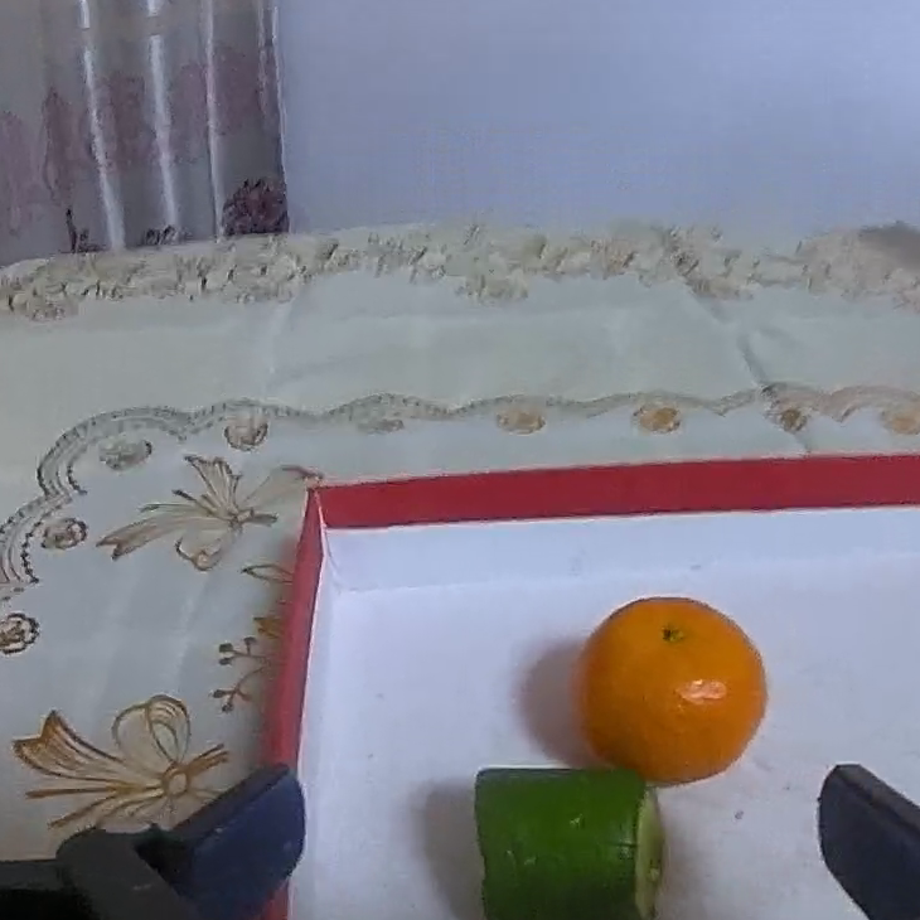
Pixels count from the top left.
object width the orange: 4.2 centimeters
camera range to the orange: 19.5 centimeters
